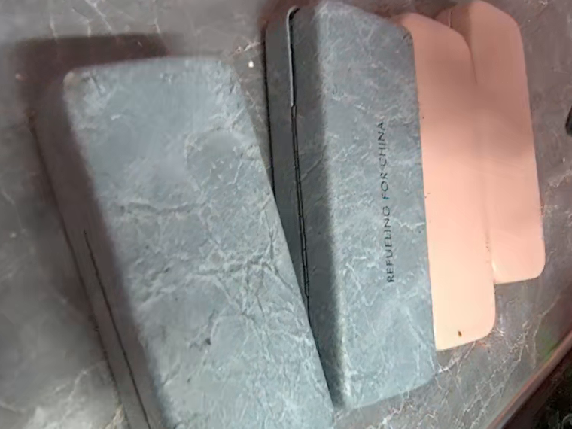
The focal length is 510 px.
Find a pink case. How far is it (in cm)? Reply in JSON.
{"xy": [463, 290], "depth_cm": 27.0}
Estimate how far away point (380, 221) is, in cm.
22.4
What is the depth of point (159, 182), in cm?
15.8
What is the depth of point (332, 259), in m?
0.206
